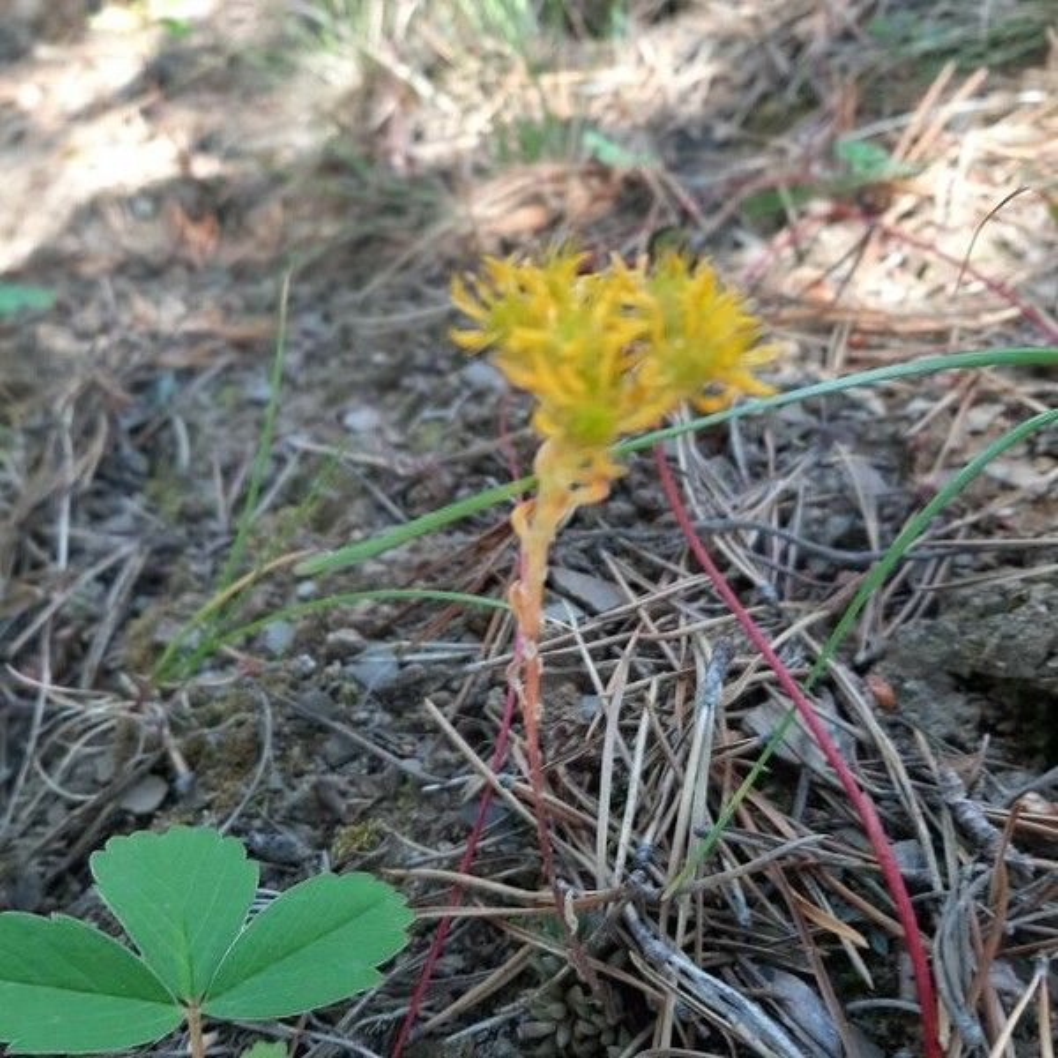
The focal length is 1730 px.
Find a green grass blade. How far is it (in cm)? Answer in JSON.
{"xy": [263, 448], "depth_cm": 34.9}
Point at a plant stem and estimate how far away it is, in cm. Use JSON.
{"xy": [529, 618], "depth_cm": 26.4}
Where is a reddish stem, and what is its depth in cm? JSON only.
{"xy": [464, 870], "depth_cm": 30.4}
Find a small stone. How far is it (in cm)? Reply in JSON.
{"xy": [588, 589], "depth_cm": 35.3}
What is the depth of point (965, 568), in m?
0.34
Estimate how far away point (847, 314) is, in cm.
41.8
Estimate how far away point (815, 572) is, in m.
0.35
